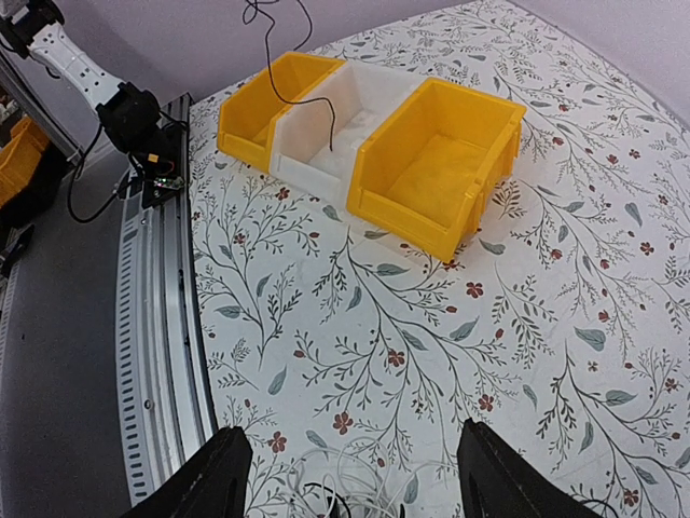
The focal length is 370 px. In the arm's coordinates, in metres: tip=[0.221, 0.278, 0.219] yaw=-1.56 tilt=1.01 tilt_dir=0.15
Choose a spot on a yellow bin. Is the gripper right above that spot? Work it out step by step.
Yellow bin: at (429, 167)
Where the gripper would land: (409, 452)
Error right in the picture ≈ 0.053 m
Error up in the picture ≈ 0.293 m
Picture right, in the arm's axes = (cos(yaw), sin(yaw)) = (cos(-1.56), sin(-1.56)) = (0.011, -1.000)
Picture up, in the arm's axes = (-sin(yaw), cos(yaw)) = (1.000, 0.011)
Move = error right × picture right + error up × picture up = 0.053 × (0.011, -1.000) + 0.293 × (1.000, 0.011) = (0.294, -0.050) m
Goal = tip + move = (0.221, 0.278) + (0.294, -0.050) = (0.515, 0.228) m
Length of the move = √(0.294² + (-0.050)²) = 0.298 m
Lined up (within 0.02 m)? 0.298 ≥ 0.02, so no
